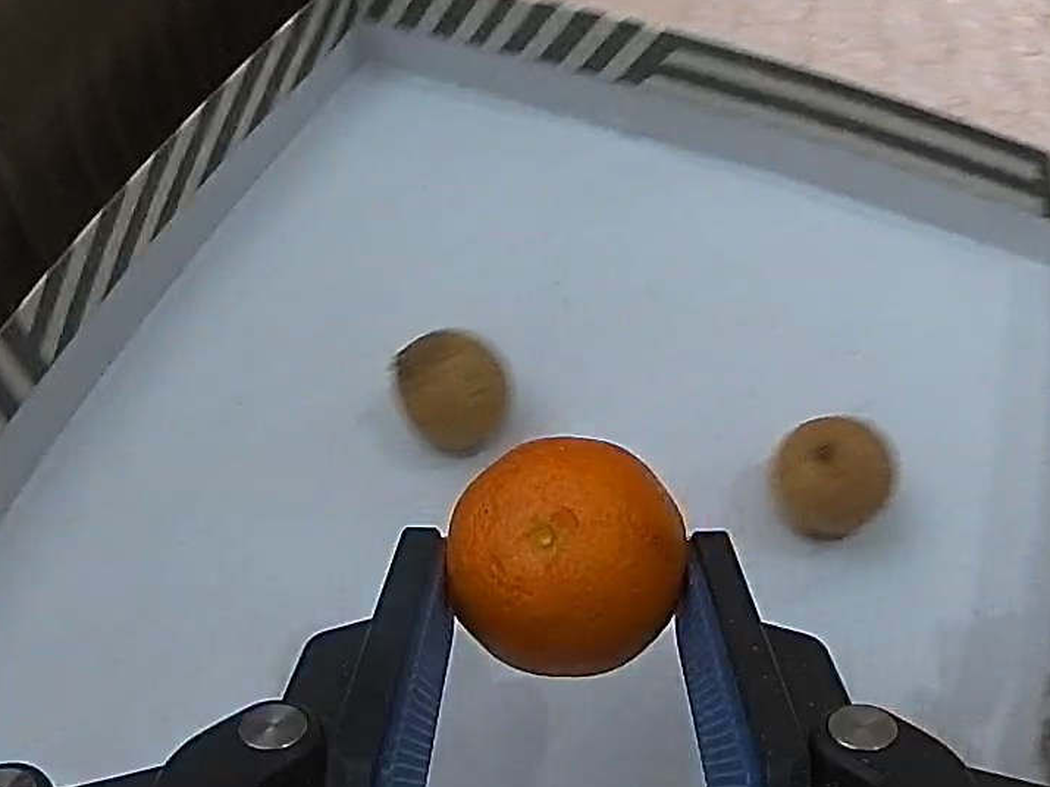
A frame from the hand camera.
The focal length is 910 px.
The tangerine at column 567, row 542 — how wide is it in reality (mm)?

around 30 mm

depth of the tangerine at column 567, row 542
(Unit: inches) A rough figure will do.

around 4 in

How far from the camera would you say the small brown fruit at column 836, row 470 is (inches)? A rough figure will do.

around 7 in

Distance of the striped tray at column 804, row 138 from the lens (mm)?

around 236 mm

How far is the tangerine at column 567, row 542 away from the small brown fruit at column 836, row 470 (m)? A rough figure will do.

around 0.08 m

